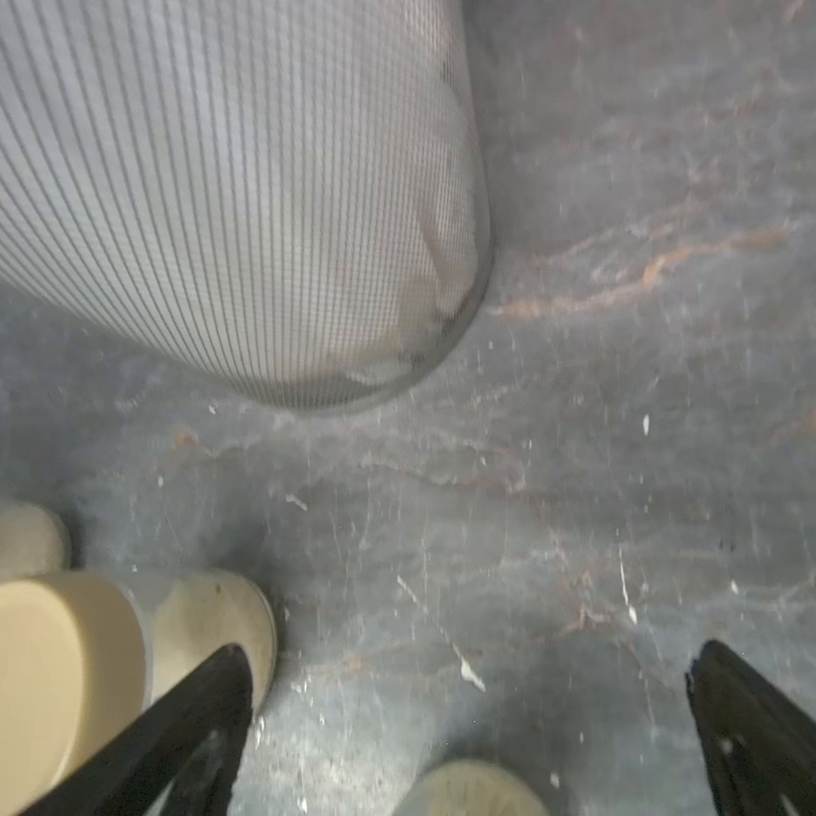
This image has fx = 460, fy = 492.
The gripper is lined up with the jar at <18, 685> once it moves 157 millimeters to the left and 62 millimeters down.
